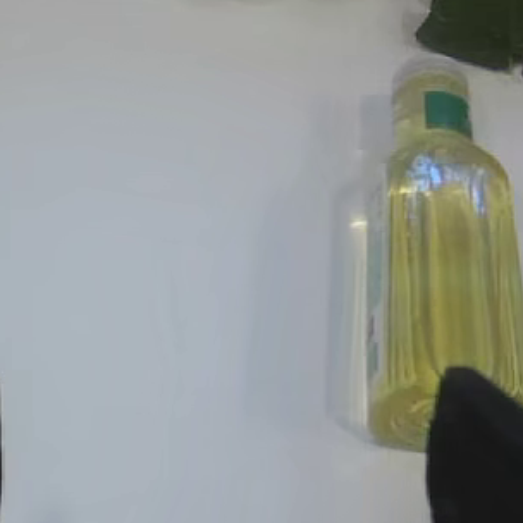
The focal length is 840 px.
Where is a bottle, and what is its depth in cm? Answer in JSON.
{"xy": [444, 245], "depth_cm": 36.3}
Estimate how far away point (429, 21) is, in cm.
51.7
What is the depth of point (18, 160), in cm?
47.1
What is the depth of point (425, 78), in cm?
44.8
